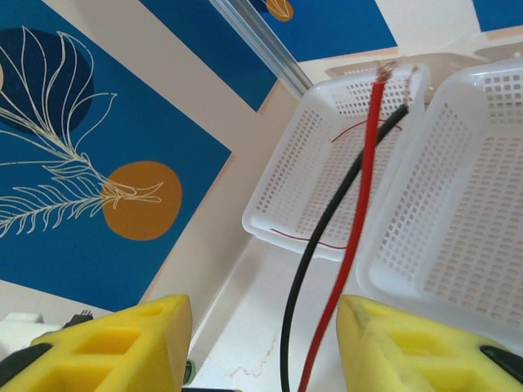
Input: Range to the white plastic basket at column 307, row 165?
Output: 68.1 cm
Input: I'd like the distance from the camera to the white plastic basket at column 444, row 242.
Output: 44.9 cm
